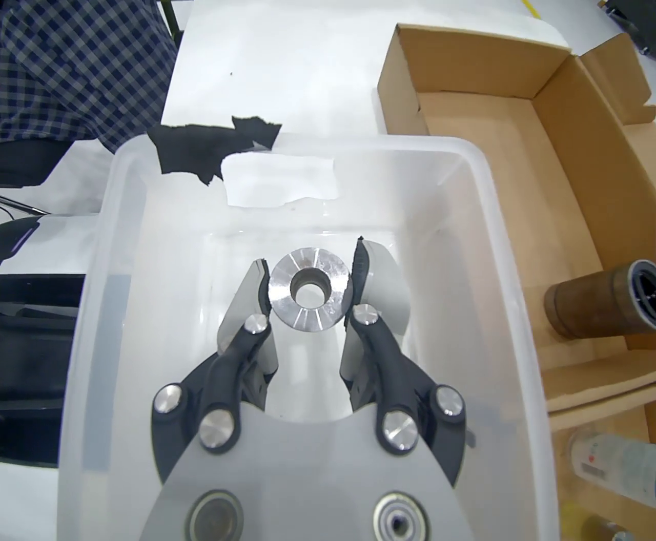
Q1. What's the distance to the spot at pixel (282, 12) from the camera position? Tell me briefly.
A1. Approximately 0.316 metres.

Q2. What's the distance to the spot at pixel (304, 344) from the camera position? Tell me briefly.
A2. Approximately 0.192 metres.

Q3. What's the distance to the spot at pixel (209, 215) from the camera position? Tell me briefly.
A3. Approximately 0.192 metres.

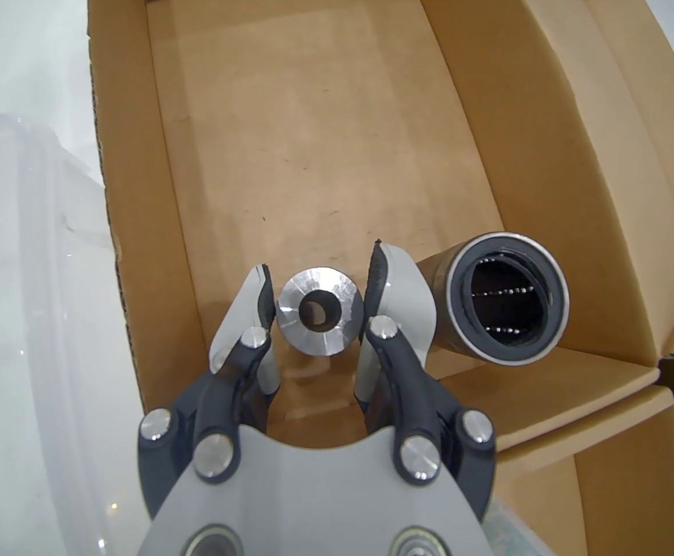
Q4. What's the distance to the larger grey linear bearing seen at (509, 302) from the camera position? Tell me briefly.
A4. Approximately 0.117 metres.

Q5. What's the distance to the short silver metal cylinder seen at (339, 331) from the camera position? Tell me briefly.
A5. Approximately 0.112 metres.

Q6. What's the distance to the spot at pixel (504, 86) from the camera position? Tell me briefly.
A6. Approximately 0.152 metres.

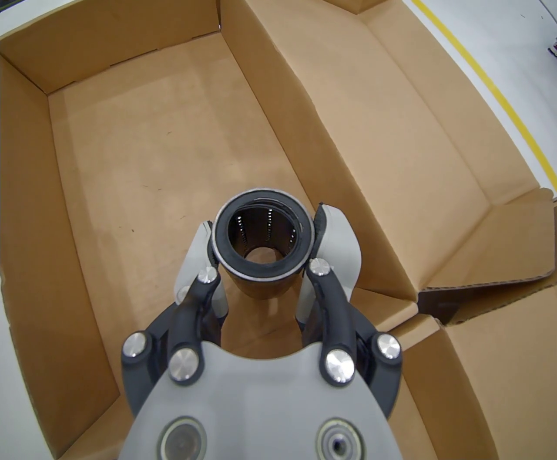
Q7. What's the distance to the black bearing sleeve seen at (265, 272) from the camera position? Tell me briefly.
A7. Approximately 0.098 metres.

Q8. What's the distance to the spot at pixel (106, 258) from the camera position? Tell me briefly.
A8. Approximately 0.170 metres.

Q9. What's the distance to the spot at pixel (77, 254) from the camera position? Tell me briefly.
A9. Approximately 0.168 metres.

